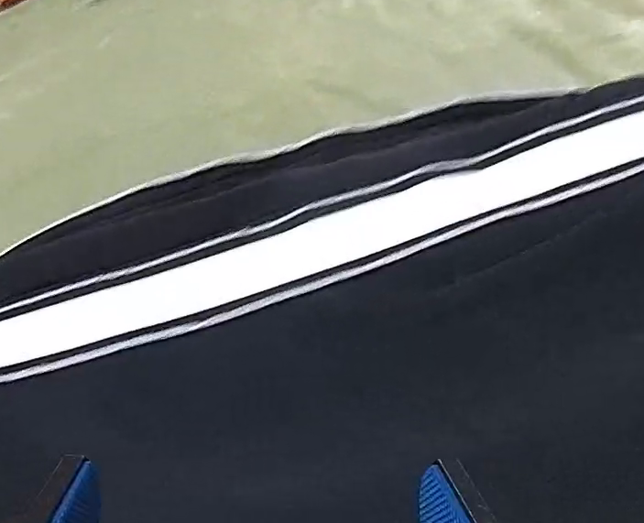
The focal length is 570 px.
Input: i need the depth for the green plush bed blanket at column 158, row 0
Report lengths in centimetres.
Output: 73.5 centimetres.
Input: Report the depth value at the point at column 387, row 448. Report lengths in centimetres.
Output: 19.1 centimetres.
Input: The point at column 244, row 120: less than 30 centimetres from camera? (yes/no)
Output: No.
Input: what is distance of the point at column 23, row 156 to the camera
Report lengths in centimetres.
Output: 46.5 centimetres.
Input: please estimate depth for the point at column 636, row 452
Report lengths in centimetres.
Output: 17.0 centimetres.
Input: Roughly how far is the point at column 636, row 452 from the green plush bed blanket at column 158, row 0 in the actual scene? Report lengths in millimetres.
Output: 796 millimetres.
